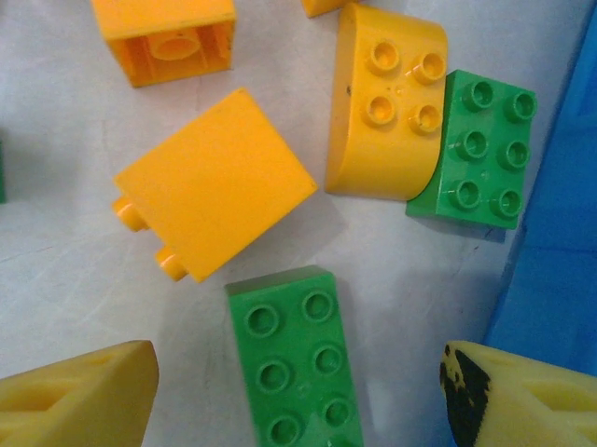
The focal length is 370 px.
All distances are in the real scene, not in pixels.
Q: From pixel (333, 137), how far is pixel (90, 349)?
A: ~10.1 centimeters
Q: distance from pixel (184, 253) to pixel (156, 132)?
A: ~4.9 centimeters
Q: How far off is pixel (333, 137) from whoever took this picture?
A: ~12.1 centimeters
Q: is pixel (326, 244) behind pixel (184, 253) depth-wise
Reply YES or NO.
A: YES
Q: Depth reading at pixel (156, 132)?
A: ~11.4 centimeters
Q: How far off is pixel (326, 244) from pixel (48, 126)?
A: ~9.4 centimeters
